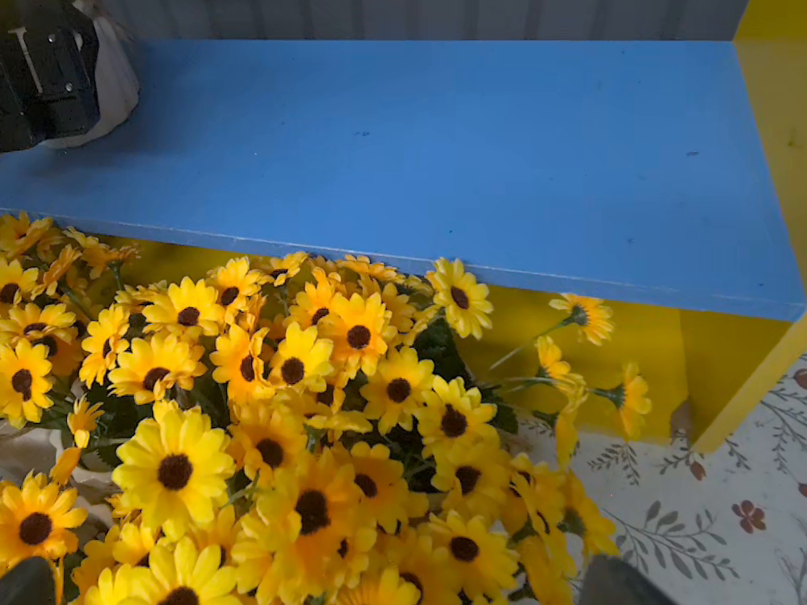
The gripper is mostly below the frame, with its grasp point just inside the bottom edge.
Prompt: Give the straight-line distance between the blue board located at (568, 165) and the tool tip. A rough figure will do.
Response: ~275 millimeters

